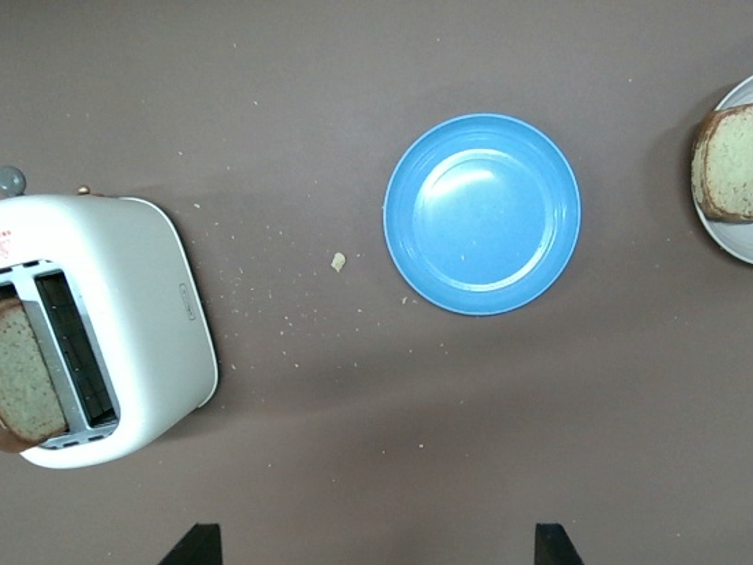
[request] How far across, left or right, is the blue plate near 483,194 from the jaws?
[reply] 3.2 inches right.
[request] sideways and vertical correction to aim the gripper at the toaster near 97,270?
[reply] 9.3 inches left and 3.5 inches up.
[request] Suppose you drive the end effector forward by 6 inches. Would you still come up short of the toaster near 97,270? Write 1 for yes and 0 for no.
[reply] 1
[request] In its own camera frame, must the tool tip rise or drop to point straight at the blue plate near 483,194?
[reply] Up.
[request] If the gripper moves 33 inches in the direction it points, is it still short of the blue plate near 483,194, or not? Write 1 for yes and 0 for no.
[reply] 0
